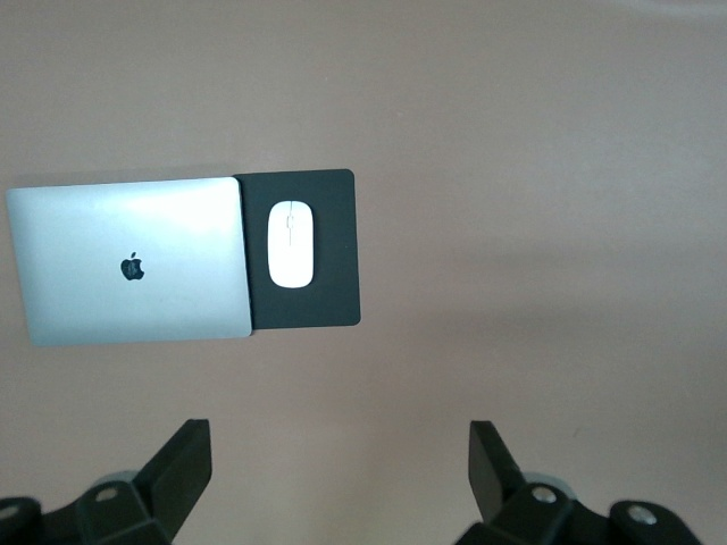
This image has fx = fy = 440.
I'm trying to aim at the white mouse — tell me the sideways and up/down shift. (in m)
0.088 to the left, 0.105 up
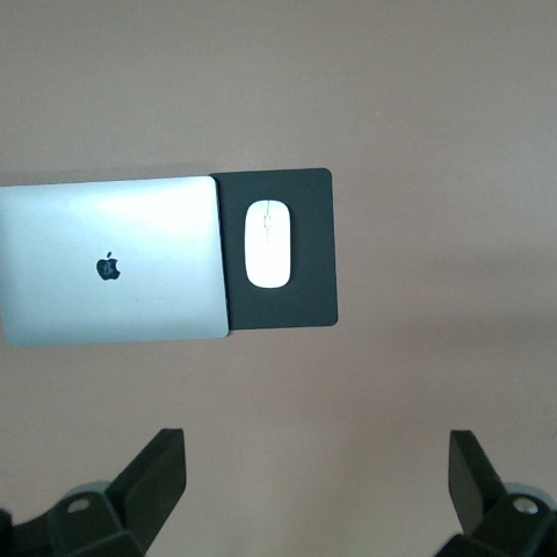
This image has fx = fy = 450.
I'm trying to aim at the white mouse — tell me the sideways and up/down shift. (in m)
0.089 to the left, 0.110 up
